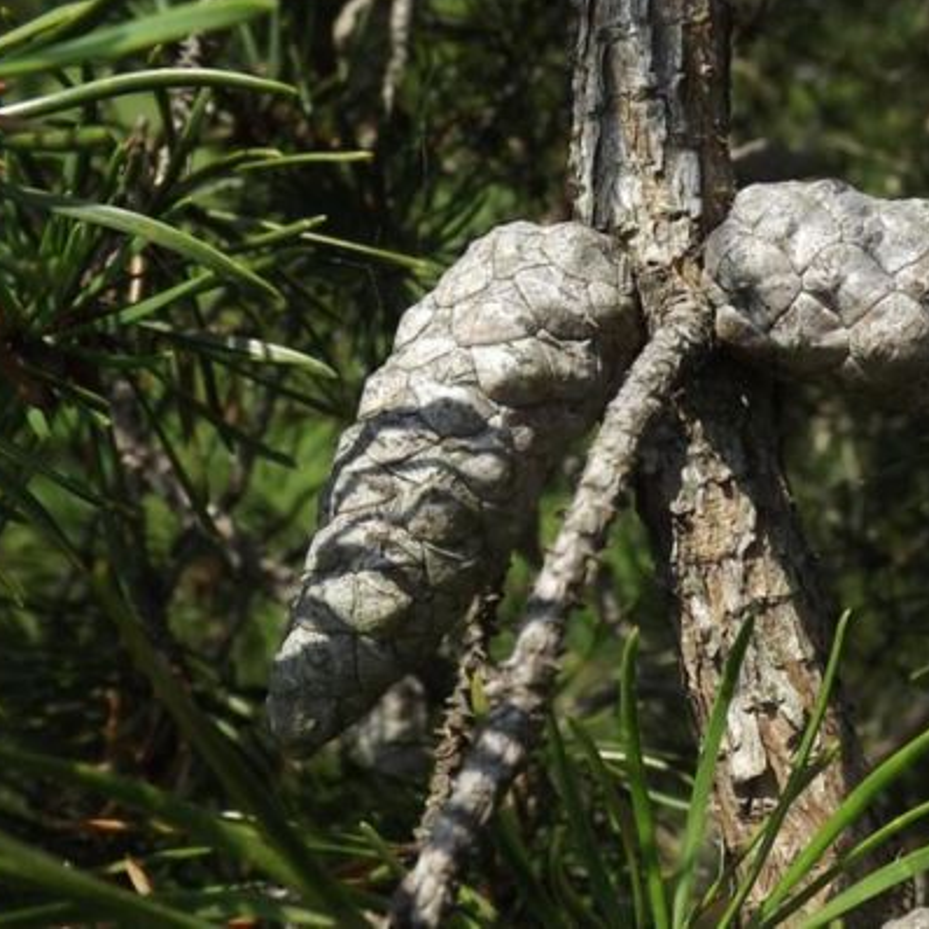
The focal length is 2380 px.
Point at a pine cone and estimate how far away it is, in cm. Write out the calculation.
Position in the image: (449, 463)
Edge pixels: (285, 743), (584, 229)
Size in pixels = √((584 − 285)² + (743 − 229)²) = 595 px
Physical size ≈ 4.5 cm
Depth = focal length × physical size ÷ size in pixels = 2380 × 4.5 ÷ 595 = 18.0 cm
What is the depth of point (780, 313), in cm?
18.7
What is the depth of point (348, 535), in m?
0.178
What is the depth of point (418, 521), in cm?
17.8
